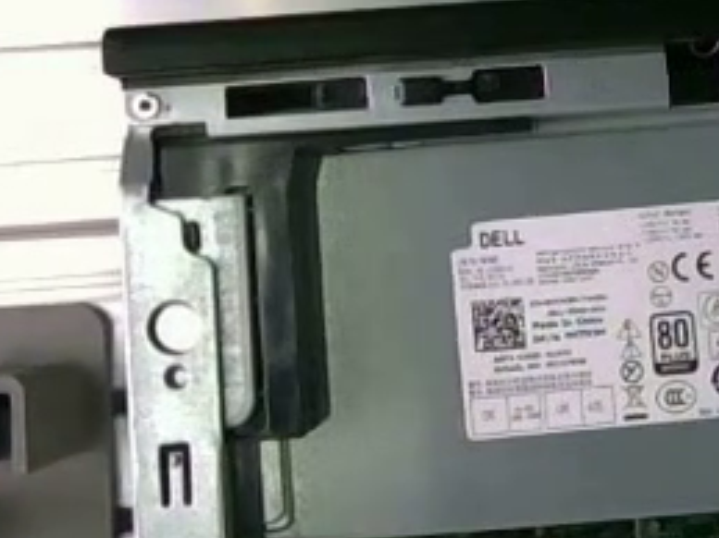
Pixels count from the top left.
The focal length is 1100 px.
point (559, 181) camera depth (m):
0.213
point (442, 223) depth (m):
0.216
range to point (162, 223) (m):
0.210
